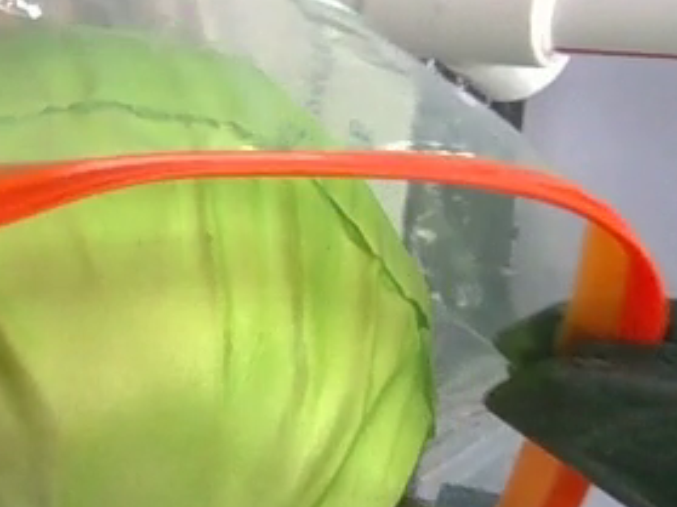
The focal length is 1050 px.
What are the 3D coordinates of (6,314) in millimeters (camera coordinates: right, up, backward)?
(-32, -6, -98)

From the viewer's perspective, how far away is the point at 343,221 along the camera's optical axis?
118 mm

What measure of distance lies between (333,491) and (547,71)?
264mm

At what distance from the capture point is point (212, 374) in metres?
0.108

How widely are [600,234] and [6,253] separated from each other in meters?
0.073

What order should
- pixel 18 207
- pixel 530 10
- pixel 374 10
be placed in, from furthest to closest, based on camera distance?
pixel 374 10, pixel 530 10, pixel 18 207

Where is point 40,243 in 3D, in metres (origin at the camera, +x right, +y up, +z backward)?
(-0.029, 0.001, -0.101)

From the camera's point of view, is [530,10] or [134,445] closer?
[134,445]

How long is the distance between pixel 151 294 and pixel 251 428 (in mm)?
18

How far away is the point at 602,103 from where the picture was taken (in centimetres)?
78.9

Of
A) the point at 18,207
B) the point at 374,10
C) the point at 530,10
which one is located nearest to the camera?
the point at 18,207

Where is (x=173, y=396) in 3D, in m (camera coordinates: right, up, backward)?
(-0.017, -0.015, -0.106)

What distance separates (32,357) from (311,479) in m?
0.035

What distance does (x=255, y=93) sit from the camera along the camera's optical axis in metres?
0.119

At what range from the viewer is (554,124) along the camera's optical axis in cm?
81.2

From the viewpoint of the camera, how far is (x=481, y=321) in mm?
145

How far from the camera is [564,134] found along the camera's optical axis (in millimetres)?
810

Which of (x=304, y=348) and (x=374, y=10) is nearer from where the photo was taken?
(x=304, y=348)

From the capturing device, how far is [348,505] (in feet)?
0.400

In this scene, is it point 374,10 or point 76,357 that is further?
point 374,10

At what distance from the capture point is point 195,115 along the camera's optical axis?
0.111m

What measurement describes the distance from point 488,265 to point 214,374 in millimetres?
47
